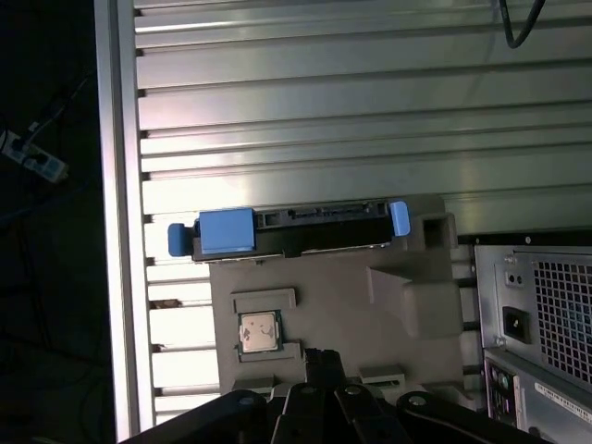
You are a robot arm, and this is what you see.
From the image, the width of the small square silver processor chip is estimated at 34 millimetres.
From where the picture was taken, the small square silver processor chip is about 319 millimetres away.
